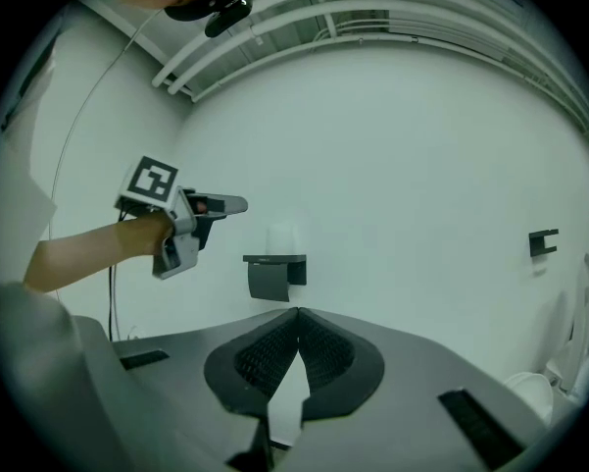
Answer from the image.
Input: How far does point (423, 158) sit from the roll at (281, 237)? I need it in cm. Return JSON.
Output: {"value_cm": 55.9}
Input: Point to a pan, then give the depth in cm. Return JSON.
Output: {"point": null, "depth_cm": null}
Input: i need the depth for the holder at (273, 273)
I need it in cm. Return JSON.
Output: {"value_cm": 38.7}
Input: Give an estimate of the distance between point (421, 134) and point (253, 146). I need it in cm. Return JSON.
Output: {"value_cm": 70.4}
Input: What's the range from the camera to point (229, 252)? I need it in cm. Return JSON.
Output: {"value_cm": 56.5}
